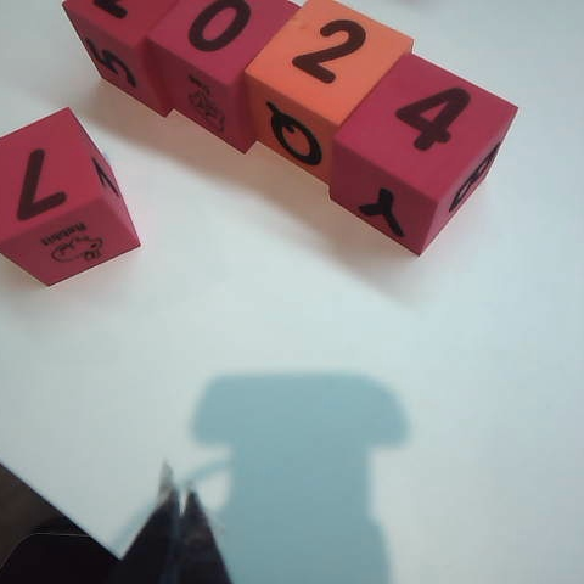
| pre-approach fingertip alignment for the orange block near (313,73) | Right: 0.039 metres, up: 0.038 metres |
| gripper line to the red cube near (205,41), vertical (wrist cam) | Up: 0.047 metres |
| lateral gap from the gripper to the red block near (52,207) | Left: 0.068 metres |
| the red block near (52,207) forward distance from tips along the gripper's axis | 0.149 metres |
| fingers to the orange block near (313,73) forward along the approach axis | 0.182 metres |
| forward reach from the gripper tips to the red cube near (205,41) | 0.204 metres |
